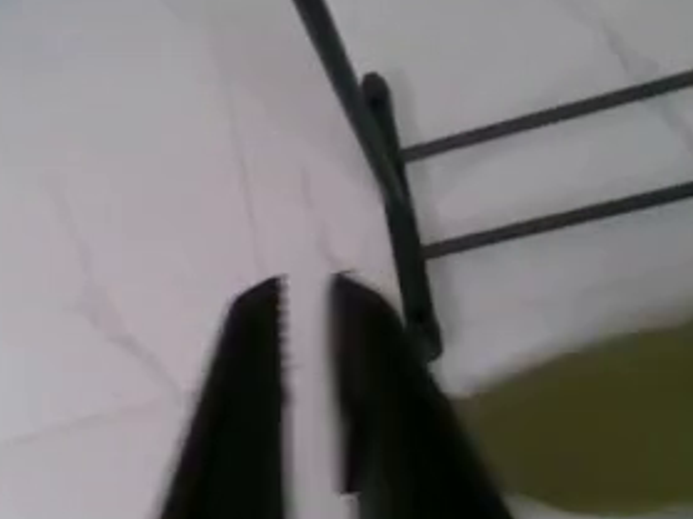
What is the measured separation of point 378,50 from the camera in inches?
46.72

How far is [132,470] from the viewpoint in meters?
1.048

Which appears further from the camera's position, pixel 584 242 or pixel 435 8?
pixel 435 8

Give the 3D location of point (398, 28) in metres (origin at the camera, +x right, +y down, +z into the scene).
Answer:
(0.068, -0.324, 1.190)

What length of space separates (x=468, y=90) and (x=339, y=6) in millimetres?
240

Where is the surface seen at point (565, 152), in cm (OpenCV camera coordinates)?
(27.0, -13.2, 107.9)

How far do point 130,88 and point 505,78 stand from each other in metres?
0.559

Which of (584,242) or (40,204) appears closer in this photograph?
(584,242)

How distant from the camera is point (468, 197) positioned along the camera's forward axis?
42.77 inches

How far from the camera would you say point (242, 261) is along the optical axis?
1122 mm

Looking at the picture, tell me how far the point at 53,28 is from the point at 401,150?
0.639m

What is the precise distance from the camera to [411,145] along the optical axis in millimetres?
1124

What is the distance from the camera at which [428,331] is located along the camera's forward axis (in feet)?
3.286

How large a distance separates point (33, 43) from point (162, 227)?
1.418ft

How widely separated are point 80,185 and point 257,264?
12.97 inches

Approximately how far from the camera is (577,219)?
41.18 inches

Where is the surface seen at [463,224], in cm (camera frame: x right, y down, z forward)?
(14.5, -4.2, 107.6)

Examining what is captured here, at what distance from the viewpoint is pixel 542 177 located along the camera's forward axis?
3.527ft

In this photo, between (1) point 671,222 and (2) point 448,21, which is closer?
(1) point 671,222

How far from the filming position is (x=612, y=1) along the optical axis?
3.742 feet

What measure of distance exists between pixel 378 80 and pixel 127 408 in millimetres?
571
